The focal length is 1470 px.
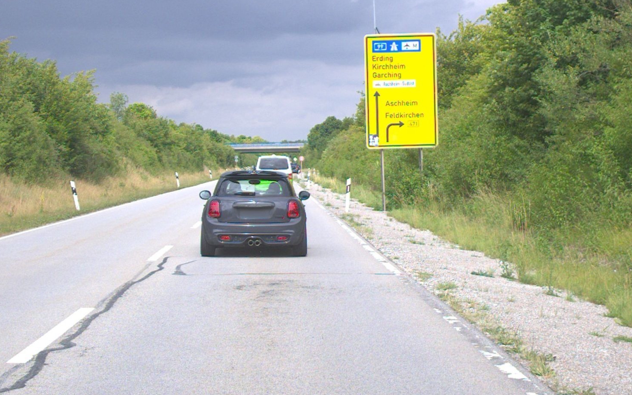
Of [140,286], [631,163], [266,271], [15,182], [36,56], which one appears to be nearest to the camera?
[140,286]

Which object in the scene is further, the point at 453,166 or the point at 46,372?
the point at 453,166

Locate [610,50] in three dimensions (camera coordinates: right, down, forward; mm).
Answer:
(5673, -2814, 28428)

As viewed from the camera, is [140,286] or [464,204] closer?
[140,286]

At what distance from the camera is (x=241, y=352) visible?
1180cm

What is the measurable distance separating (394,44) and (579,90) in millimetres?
20238

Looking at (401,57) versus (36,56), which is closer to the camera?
(401,57)

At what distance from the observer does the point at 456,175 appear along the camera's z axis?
4345cm

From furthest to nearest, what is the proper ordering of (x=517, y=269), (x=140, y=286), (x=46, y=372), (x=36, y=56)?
(x=36, y=56) > (x=517, y=269) > (x=140, y=286) > (x=46, y=372)

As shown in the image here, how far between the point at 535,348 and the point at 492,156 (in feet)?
98.3

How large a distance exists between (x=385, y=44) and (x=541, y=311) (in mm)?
33918

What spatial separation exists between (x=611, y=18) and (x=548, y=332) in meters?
21.0

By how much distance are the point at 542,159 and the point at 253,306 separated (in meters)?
20.6

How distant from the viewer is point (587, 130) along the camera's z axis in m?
31.2

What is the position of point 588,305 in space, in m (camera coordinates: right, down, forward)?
(3.30, 1.31, 17.88)

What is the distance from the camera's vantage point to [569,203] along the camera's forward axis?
29.0m

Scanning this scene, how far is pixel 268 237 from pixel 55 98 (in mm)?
53859

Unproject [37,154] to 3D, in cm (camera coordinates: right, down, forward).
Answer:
(-1163, -177, 6128)

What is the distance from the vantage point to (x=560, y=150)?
34.5 meters

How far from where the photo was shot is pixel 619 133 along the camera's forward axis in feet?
86.9

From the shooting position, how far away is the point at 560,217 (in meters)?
29.7

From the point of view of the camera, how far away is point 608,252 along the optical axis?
2499 cm

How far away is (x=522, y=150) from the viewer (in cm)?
3820
